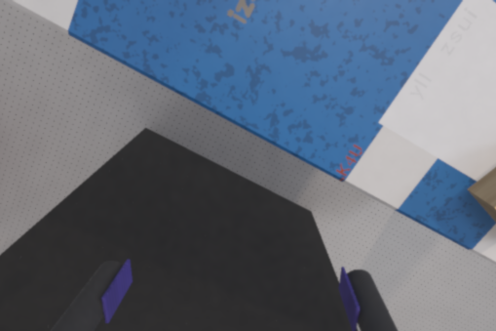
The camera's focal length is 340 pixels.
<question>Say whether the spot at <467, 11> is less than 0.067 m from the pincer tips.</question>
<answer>no</answer>
